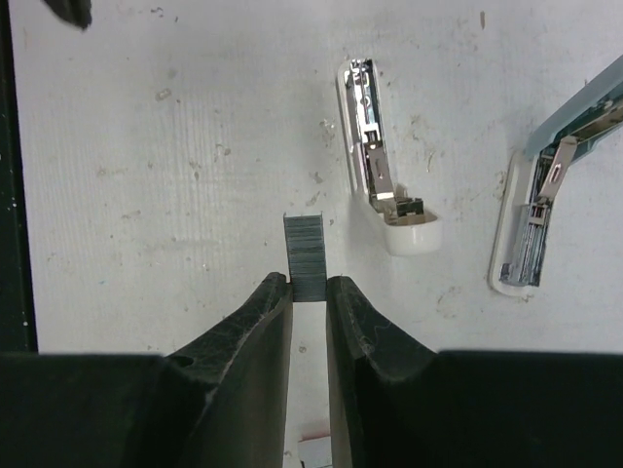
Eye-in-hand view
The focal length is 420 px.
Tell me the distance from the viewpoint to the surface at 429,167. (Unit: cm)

Depth: 30.6 cm.

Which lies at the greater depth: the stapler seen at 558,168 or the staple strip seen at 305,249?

I'd go with the stapler.

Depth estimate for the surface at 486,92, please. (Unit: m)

Looks like 0.306 m.

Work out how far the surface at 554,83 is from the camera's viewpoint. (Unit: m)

I'd say 0.305 m.

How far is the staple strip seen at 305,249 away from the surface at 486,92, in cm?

Roughly 23.7 cm in a straight line.

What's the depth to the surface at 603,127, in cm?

Close to 23.3 cm.

